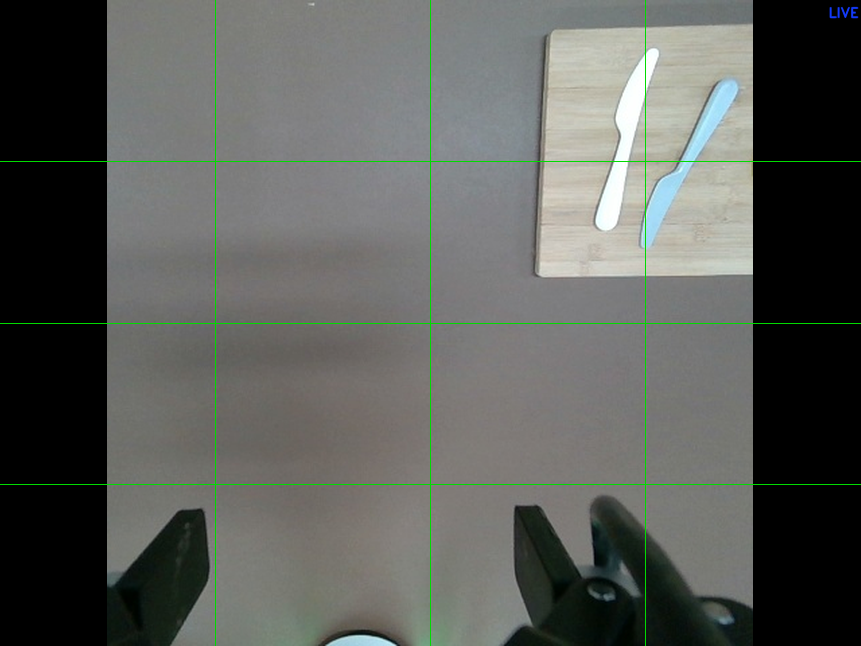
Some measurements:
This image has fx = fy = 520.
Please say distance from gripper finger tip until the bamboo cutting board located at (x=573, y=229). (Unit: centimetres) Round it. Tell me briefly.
45 cm.

